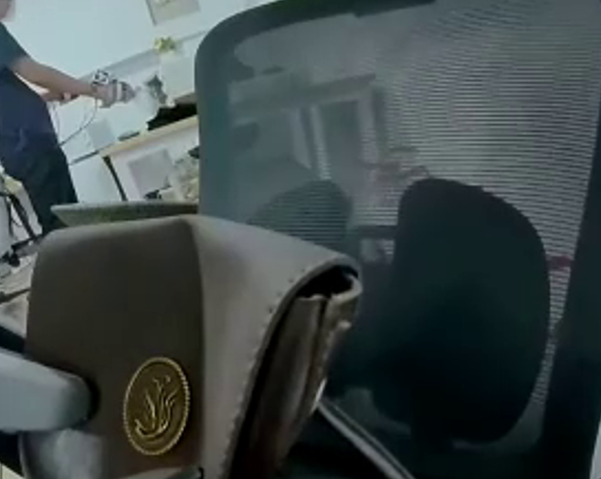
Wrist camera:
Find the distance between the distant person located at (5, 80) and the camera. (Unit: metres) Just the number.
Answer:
0.947
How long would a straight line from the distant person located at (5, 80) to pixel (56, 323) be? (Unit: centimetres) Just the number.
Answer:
145.8
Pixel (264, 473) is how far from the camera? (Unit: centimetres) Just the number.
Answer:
7.9
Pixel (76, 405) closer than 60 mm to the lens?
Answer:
No.
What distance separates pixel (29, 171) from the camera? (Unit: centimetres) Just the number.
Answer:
108.7
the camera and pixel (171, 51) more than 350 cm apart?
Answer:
No.
